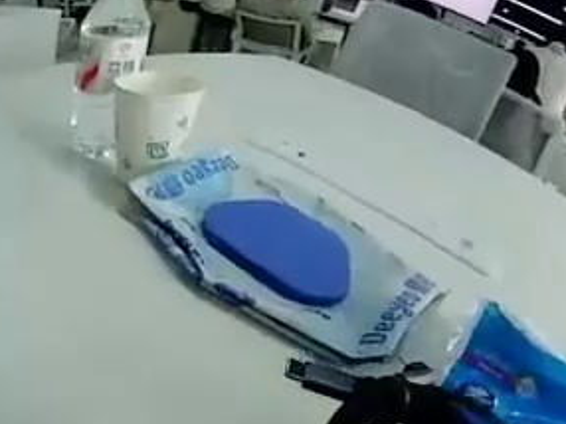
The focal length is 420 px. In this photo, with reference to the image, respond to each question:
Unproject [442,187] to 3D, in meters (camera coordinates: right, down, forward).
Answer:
(0.203, -0.038, 0.515)

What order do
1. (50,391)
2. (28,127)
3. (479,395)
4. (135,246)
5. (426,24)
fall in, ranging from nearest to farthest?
(50,391)
(479,395)
(135,246)
(28,127)
(426,24)

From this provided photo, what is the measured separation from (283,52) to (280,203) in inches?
105.02

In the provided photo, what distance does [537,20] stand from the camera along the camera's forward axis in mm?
4345

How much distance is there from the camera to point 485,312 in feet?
0.69

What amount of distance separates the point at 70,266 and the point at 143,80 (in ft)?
0.54

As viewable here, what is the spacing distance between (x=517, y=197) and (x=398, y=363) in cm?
51.8

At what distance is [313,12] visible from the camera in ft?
8.66

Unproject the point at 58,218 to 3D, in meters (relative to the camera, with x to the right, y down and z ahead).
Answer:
(-0.160, -0.003, 0.270)

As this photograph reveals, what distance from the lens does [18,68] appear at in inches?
64.48

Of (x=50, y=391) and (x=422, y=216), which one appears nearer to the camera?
(x=50, y=391)

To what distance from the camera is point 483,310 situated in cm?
21.2

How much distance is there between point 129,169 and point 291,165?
0.18 meters

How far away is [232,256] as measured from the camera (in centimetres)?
26.4

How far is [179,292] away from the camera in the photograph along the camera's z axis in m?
0.24

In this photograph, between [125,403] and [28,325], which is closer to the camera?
[125,403]

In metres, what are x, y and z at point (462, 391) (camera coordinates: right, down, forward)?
(0.091, 0.087, 0.183)

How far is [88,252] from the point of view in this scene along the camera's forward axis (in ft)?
0.81

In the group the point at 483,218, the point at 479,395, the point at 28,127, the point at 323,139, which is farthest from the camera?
the point at 323,139

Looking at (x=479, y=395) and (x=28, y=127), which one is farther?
(x=28, y=127)

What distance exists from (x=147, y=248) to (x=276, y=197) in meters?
0.11

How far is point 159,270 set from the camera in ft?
0.81

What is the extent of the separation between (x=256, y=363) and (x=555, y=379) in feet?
0.56
